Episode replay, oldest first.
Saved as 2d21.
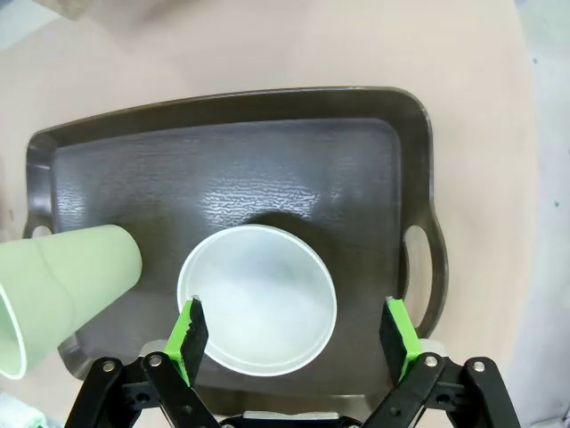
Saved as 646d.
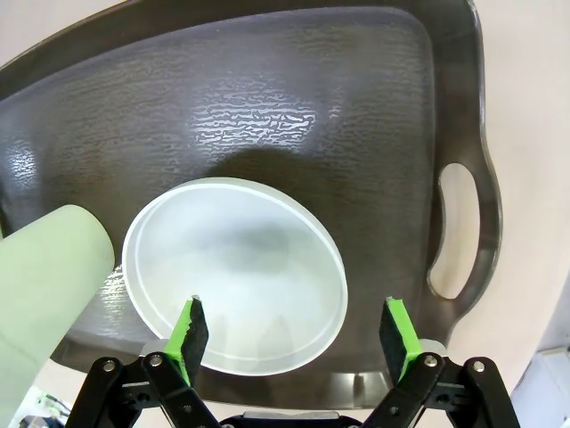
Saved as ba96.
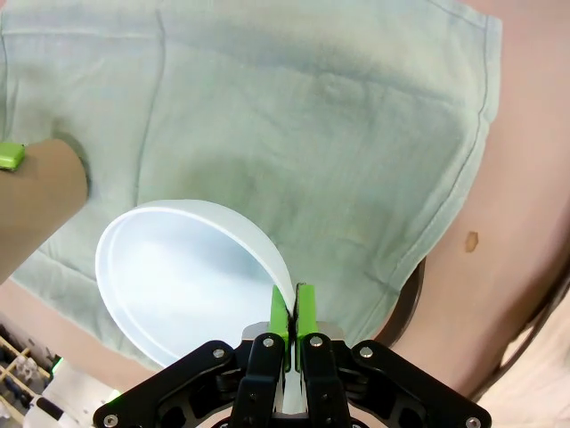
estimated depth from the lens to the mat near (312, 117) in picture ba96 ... 0.176 meters
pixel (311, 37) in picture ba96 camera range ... 0.154 meters
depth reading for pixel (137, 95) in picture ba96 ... 0.190 meters
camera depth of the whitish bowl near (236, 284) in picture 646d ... 0.193 meters
